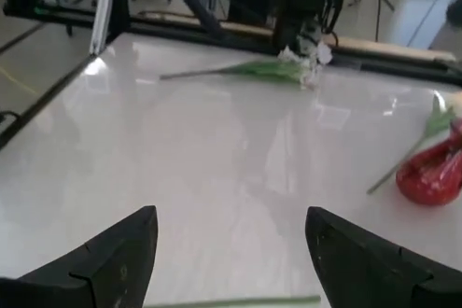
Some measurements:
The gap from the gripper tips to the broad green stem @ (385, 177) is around 37.4 centimeters.
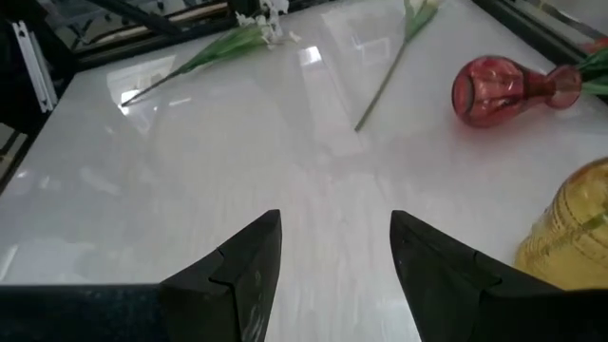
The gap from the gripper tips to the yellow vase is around 15.9 centimeters.
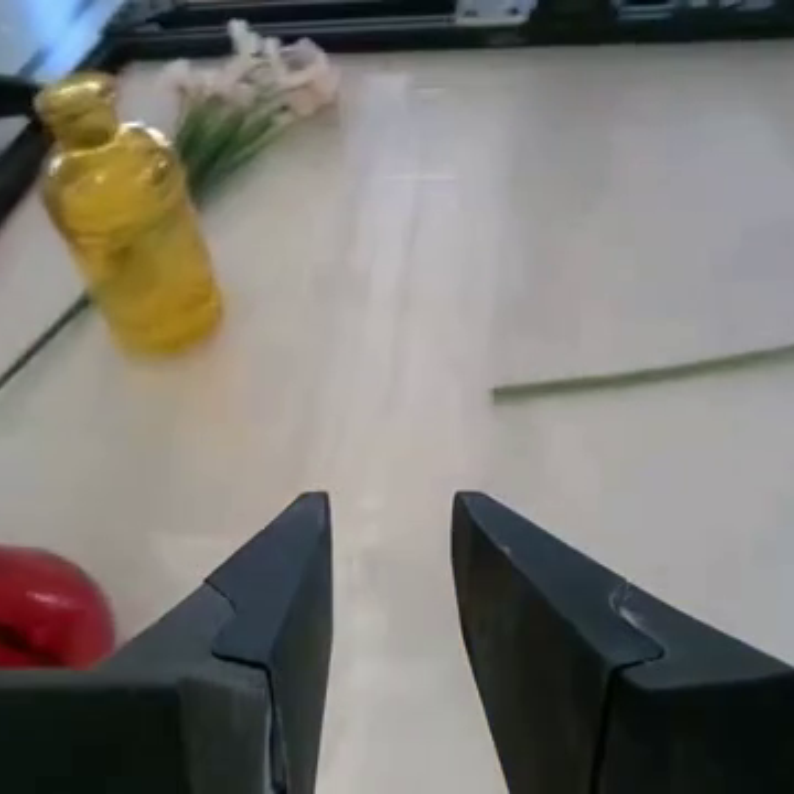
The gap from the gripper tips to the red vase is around 15.6 centimeters.
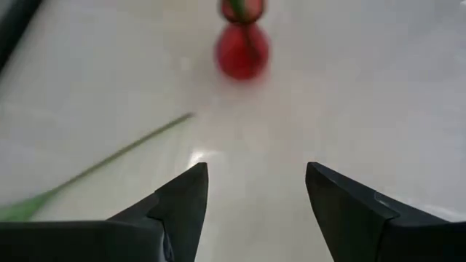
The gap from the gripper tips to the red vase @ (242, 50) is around 17.6 centimeters.
